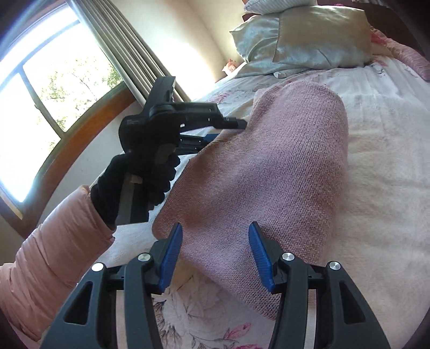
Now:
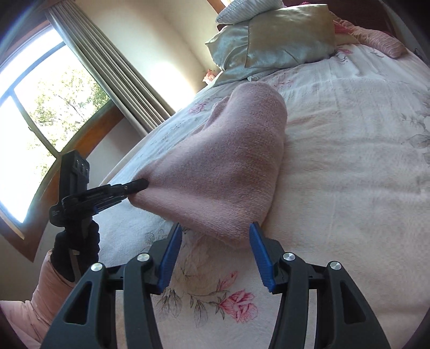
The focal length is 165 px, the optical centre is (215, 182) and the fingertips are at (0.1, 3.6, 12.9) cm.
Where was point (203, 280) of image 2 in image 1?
[209, 325]
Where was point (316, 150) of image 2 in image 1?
[362, 186]
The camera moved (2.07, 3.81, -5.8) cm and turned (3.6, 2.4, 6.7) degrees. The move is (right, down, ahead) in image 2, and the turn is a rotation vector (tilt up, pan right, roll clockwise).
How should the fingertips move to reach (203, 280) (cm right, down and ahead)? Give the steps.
Same point in image 1: (209, 325)
Lens distortion: too large to triangulate
Estimated depth ≈ 17.2 cm
Right of the camera ≈ -1.3 cm
Down from the camera ≈ 11.7 cm
From the fingertips = (right, down, depth) − fingertips = (-1.3, 11.7, 17.2) − (0.1, 3.6, 12.9) = (-1.4, 8.1, 4.3) cm
Is that point where the fingertips would close? no
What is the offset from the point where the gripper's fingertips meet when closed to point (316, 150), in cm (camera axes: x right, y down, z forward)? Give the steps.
Same point in image 1: (362, 186)
Lens distortion: too large to triangulate
Estimated depth ≈ 19.7 cm
Right of the camera ≈ 14.2 cm
Down from the camera ≈ -4.5 cm
From the fingertips = (right, down, depth) − fingertips = (14.2, -4.5, 19.7) − (0.1, 3.6, 12.9) = (14.1, -8.1, 6.8) cm
Is that point where the fingertips would close? no
